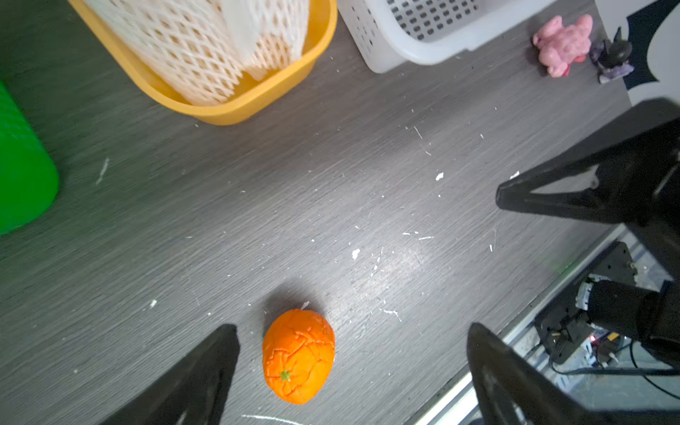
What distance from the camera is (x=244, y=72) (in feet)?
0.659

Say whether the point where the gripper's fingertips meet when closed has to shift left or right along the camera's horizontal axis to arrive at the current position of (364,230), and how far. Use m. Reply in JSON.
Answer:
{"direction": "right", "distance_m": 0.021}

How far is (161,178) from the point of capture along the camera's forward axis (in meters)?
0.214

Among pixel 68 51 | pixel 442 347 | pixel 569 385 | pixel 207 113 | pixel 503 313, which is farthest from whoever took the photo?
pixel 569 385

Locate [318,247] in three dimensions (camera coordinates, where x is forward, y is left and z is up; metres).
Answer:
(0.251, 0.028, -0.042)

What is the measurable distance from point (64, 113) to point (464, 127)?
1.307 feet

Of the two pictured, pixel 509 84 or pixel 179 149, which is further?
pixel 509 84

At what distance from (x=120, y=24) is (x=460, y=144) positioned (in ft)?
1.056

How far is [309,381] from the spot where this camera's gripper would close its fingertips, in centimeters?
12.3

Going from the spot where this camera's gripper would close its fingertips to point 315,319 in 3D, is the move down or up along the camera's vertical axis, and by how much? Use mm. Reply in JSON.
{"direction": "down", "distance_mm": 45}

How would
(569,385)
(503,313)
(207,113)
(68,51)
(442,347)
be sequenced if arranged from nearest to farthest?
1. (207,113)
2. (68,51)
3. (442,347)
4. (503,313)
5. (569,385)

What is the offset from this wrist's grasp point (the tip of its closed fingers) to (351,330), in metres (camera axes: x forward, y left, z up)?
(0.164, -0.006, -0.078)

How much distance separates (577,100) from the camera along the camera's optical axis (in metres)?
0.355

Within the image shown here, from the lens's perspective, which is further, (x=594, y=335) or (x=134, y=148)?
(x=594, y=335)

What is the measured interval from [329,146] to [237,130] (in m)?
0.092

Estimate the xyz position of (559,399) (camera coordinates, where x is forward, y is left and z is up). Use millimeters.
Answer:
(60, -54, -46)

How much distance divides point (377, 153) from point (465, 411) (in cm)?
31.6

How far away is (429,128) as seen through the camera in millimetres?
288

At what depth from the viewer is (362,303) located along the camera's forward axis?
26.3 cm

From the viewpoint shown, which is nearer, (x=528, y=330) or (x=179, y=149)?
(x=179, y=149)

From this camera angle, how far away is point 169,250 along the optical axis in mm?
215

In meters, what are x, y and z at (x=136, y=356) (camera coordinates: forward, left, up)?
(0.207, 0.183, -0.124)

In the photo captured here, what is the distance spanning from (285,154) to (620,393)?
584mm

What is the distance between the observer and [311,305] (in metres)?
0.248

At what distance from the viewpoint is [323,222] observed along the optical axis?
25.2 cm

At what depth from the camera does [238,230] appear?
0.757 ft

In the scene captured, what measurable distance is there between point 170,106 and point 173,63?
2.7cm
